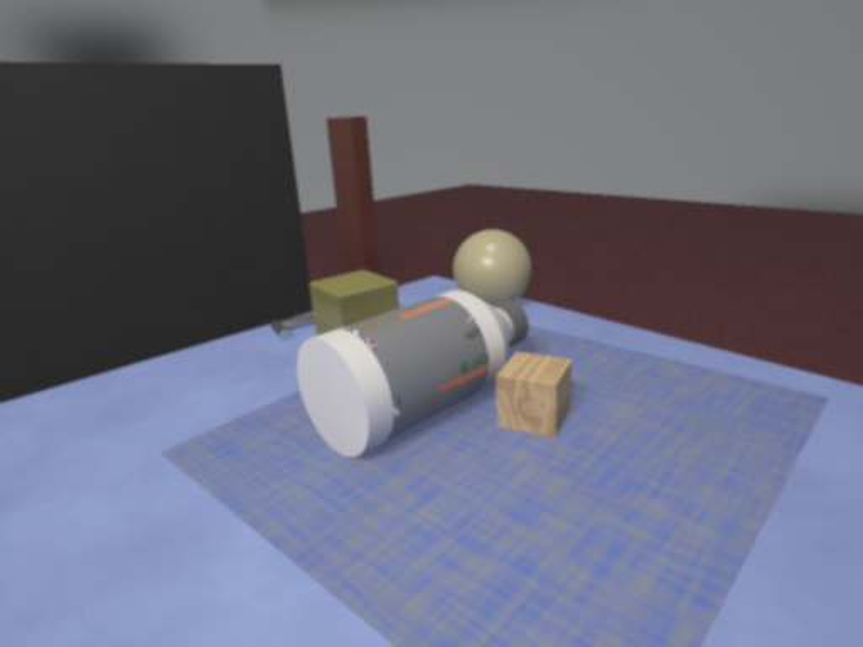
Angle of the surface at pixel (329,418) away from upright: 0°
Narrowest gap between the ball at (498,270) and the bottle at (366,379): 8.1cm
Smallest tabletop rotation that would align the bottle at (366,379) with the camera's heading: 48°
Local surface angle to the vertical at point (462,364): 9°
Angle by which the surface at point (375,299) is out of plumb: 0°
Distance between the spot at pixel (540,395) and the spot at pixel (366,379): 9.1cm
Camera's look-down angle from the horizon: 21°
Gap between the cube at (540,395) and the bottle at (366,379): 0.5cm
